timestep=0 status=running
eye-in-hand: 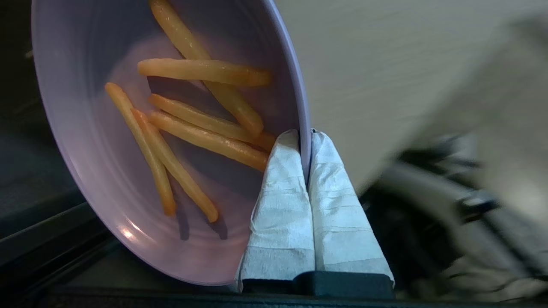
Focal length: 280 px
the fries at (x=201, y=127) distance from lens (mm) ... 157
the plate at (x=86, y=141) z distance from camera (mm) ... 180
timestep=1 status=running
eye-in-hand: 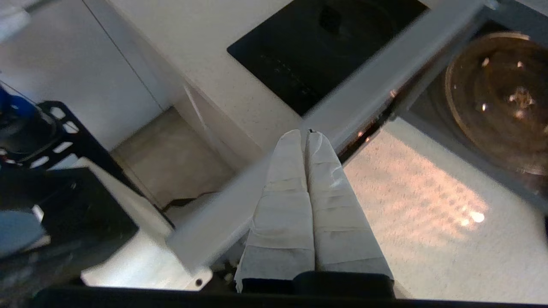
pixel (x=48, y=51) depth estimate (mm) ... 832
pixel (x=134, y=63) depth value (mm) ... 1045
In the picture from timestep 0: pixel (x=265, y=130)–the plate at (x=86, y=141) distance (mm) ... 125
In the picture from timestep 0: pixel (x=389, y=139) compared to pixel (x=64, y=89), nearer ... pixel (x=64, y=89)
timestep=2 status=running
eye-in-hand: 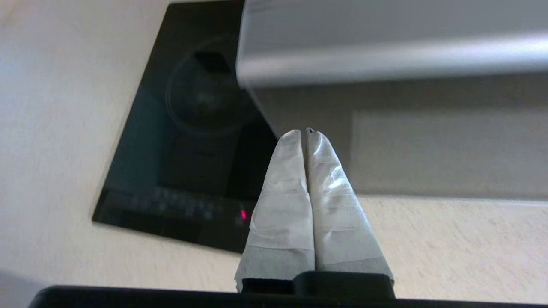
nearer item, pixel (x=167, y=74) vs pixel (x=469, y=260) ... pixel (x=469, y=260)
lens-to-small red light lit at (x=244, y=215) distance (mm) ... 351
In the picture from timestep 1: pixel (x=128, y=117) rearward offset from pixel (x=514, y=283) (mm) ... 807
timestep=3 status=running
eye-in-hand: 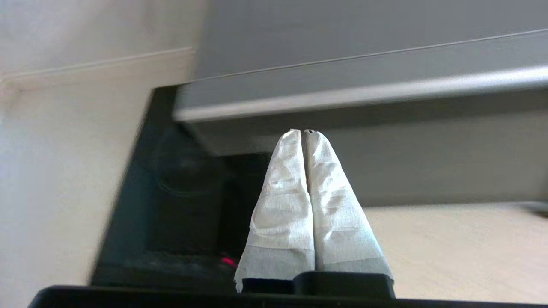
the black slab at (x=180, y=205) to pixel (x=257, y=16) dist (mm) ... 347
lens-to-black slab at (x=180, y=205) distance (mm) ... 460
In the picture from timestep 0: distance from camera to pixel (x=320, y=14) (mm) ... 239
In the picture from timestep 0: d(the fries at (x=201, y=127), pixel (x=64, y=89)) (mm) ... 96
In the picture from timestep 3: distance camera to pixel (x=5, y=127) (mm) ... 701
